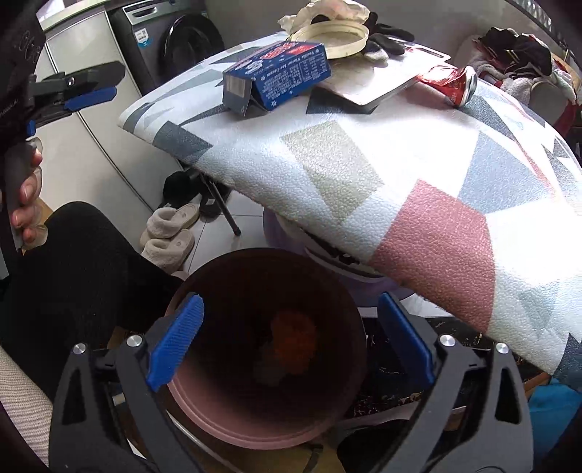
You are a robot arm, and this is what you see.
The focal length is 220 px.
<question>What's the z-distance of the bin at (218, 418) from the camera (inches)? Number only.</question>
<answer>7.9</answer>
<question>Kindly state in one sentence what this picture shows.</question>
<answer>The picture shows a gripper over a round brown container on the floor, next to a cluttered surface covered with a geometric-patterned cloth.</answer>
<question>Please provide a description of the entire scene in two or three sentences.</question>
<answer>A gripper with blue pads is positioned above a round, dark brown container on the floor, which has a blurry reddish-brown item inside. Beside it is a surface draped with a cloth in a geometric pattern of white, grey, blue and red, holding a blue box and an assortment of other items. A front-loading appliance, some footwear and part of a person's hand are also visible.</answer>
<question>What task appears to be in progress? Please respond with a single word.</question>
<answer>Tidying</answer>
